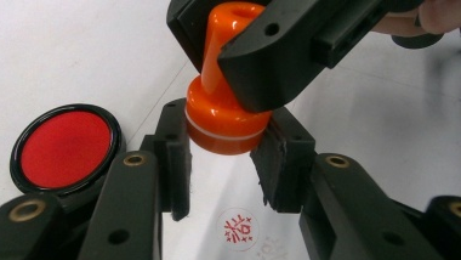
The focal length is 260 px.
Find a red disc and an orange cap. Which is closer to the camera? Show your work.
Red disc: pixel (67, 145), depth ≈ 16.5 cm
Orange cap: pixel (226, 129), depth ≈ 7.9 cm
Comparison: 7.9 < 16.5
Closer to the camera: orange cap
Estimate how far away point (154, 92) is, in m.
0.20
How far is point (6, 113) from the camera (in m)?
0.20
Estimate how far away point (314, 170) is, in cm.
7.3
